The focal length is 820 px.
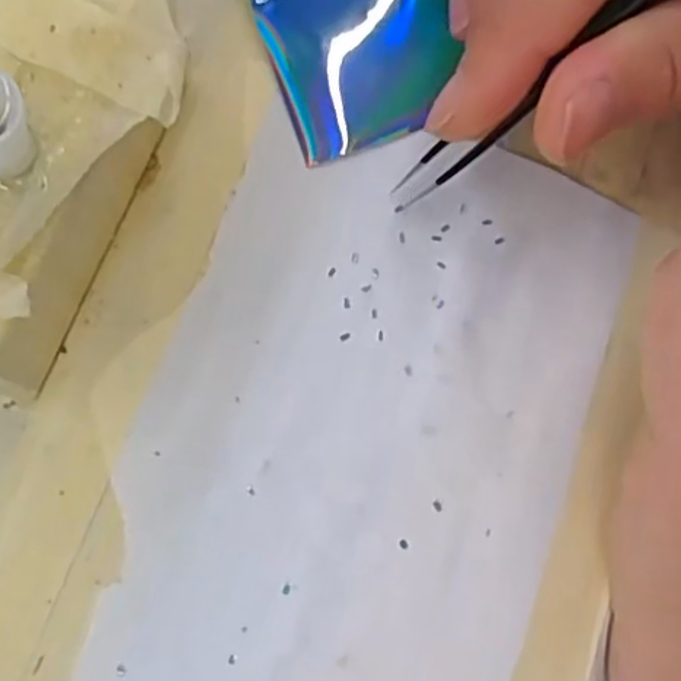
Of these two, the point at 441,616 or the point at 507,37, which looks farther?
the point at 441,616

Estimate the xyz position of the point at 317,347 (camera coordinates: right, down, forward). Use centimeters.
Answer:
(-0.5, 0.1, 17.4)

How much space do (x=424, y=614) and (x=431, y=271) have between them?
71mm

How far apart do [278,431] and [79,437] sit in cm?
4.1

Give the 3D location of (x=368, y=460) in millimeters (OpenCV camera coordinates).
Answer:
(6, 25, 171)

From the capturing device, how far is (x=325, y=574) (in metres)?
0.17

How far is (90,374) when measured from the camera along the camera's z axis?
0.17 m

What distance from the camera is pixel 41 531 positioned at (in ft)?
0.53

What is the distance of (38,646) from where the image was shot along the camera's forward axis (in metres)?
0.16

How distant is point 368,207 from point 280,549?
7.5 cm

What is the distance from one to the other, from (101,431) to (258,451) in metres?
0.03

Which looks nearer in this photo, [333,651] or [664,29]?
[664,29]

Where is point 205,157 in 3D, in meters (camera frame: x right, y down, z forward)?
(-0.030, -0.040, 0.179)

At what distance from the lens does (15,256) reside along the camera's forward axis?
0.14 m

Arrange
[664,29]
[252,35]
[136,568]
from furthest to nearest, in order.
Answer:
[252,35] > [136,568] > [664,29]

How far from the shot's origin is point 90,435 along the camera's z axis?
16.5 cm

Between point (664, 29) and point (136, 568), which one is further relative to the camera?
point (136, 568)

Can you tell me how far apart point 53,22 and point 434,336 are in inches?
3.82

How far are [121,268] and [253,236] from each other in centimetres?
2.9

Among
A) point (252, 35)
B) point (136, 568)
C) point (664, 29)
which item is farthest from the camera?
point (252, 35)

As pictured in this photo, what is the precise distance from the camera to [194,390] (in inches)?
6.65

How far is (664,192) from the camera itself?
18.7 centimetres

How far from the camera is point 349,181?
0.18 meters
